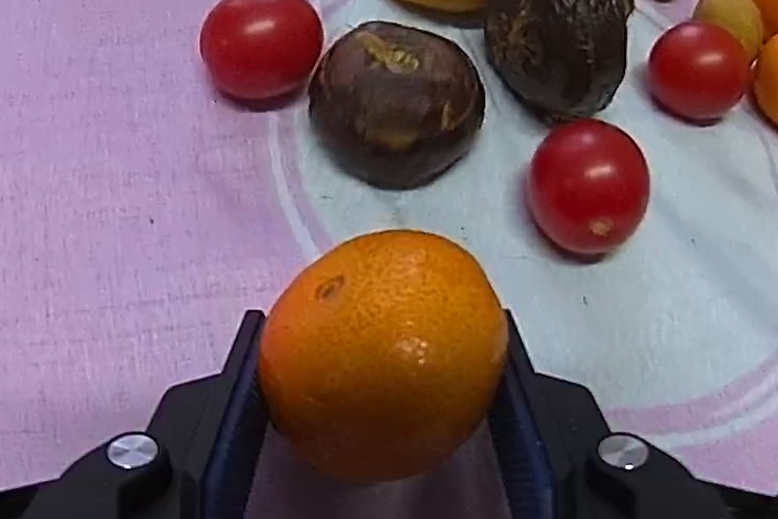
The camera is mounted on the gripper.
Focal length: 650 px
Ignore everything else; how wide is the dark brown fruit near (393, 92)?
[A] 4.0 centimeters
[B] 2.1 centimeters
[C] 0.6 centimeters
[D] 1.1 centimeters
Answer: A
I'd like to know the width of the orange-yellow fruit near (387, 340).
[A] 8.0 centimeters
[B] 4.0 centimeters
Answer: B
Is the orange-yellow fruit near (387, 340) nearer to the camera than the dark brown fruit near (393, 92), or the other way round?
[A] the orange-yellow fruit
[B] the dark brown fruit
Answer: A
